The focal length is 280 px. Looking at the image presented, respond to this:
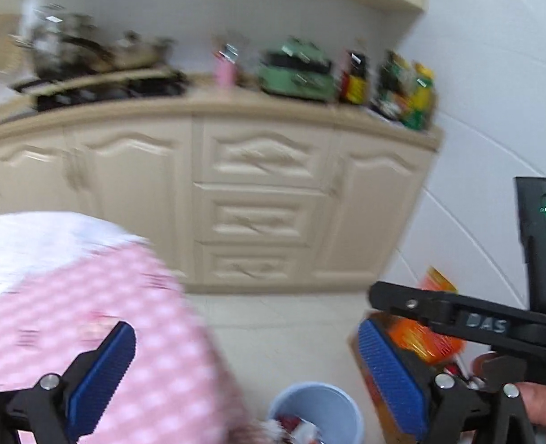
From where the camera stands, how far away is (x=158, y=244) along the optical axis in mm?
921

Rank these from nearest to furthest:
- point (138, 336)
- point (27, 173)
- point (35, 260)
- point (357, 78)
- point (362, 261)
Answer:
1. point (138, 336)
2. point (35, 260)
3. point (27, 173)
4. point (357, 78)
5. point (362, 261)

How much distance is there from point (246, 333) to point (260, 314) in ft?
0.38

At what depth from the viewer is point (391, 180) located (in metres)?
0.91

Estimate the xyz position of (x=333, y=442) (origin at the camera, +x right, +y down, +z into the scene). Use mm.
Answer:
(198, 633, 601)

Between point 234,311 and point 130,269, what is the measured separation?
87.5 centimetres

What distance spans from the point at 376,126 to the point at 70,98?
3.238ft

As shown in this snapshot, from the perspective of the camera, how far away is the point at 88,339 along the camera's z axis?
0.19 meters

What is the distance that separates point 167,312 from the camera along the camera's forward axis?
0.763 feet

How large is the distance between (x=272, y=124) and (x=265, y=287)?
0.66 metres

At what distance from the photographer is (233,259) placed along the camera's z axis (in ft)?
3.33

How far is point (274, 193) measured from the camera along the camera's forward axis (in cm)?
87.6

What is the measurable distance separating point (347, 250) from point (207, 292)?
597mm

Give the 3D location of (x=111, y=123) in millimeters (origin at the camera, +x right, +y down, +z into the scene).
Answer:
(-449, -291, 651)

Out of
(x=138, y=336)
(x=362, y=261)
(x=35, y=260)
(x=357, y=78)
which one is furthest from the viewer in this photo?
(x=362, y=261)

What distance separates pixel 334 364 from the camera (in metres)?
0.94

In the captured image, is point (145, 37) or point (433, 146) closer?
point (433, 146)

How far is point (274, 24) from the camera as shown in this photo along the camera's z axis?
39.69 inches

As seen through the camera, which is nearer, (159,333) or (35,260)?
(159,333)

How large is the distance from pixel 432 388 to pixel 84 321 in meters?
0.27

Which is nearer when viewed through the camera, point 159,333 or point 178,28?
point 159,333

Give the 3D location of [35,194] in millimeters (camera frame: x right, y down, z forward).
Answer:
(-827, -121, 701)

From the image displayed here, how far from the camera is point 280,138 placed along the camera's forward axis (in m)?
0.77
